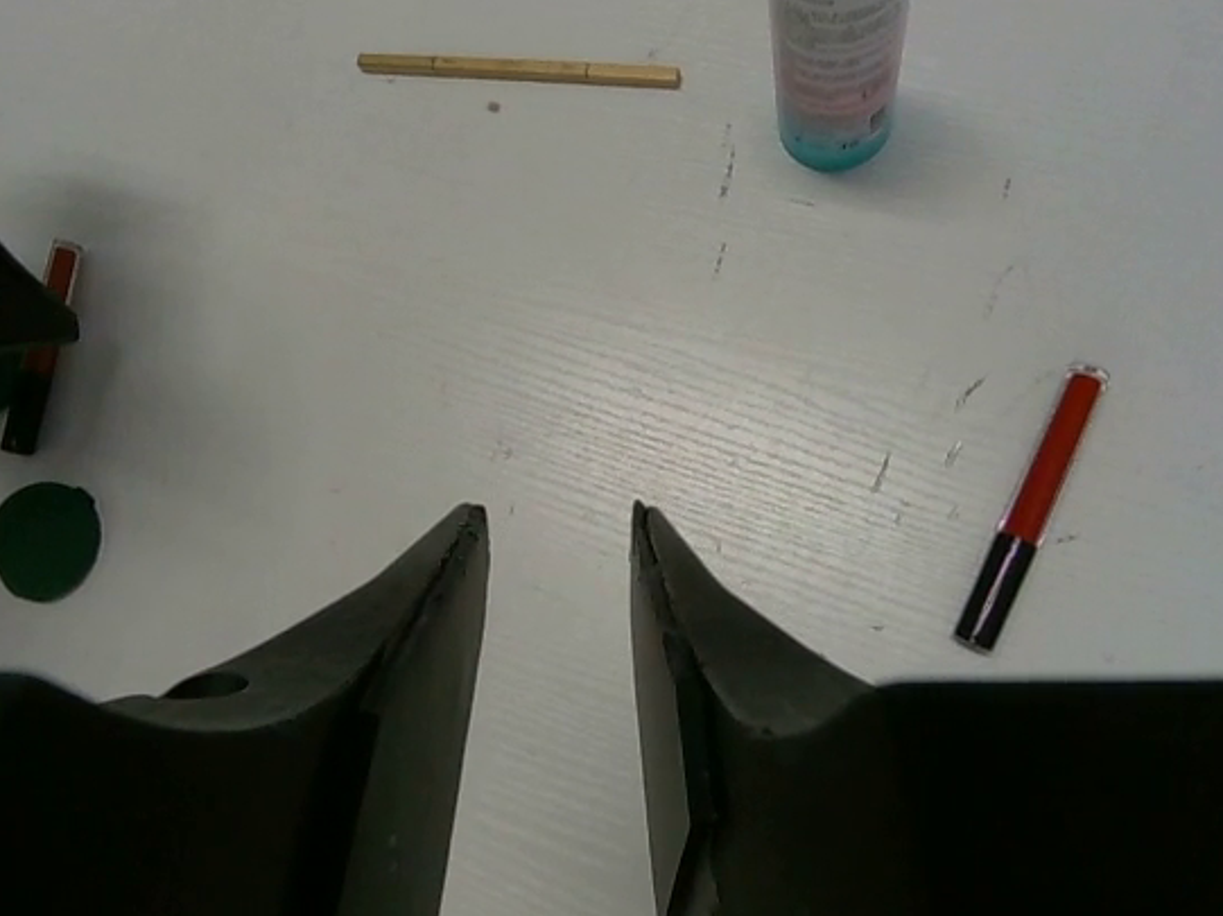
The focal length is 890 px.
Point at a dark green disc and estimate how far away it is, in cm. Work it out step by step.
Location: (44, 539)
Edge pixels: (45, 482), (45, 600)
Apparent size = 600 - 482 = 118 px
True size: about 5.2 cm
Distance from the camera = focal length * true size / apparent size = 890 * 5.2 / 118 = 39.2 cm
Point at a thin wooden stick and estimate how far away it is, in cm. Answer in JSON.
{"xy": [652, 75], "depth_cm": 37.3}
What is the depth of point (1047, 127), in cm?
33.4
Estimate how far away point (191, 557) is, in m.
0.377
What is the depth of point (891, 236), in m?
0.339
